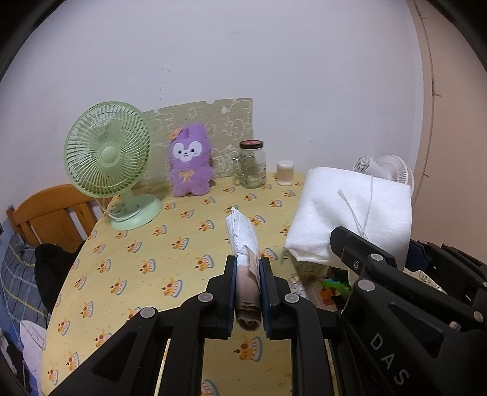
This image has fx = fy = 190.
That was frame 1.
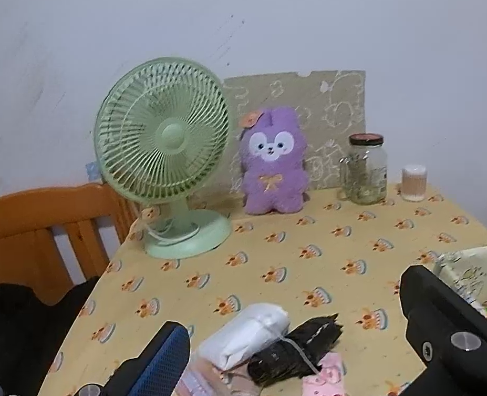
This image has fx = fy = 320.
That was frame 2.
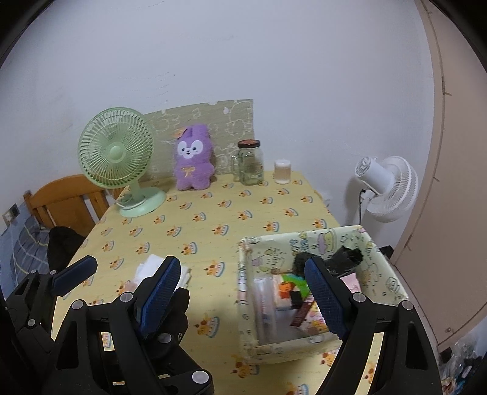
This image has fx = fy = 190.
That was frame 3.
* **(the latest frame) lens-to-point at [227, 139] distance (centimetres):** 64.6
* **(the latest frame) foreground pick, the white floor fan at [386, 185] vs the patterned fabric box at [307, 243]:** patterned fabric box
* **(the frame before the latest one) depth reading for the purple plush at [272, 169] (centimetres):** 63.4
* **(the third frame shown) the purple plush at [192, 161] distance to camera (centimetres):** 57.2
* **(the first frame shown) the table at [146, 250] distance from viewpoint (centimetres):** 36.3
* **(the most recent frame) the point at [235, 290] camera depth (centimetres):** 29.2
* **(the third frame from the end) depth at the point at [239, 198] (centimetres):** 53.2
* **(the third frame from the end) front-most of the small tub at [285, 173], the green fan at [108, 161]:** green fan
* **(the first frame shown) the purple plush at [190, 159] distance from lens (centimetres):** 51.5
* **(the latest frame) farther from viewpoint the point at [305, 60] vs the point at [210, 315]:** point at [305, 60]
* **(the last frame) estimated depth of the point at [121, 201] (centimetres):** 53.3
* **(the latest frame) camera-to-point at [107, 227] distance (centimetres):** 45.9
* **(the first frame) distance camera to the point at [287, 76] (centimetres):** 51.0
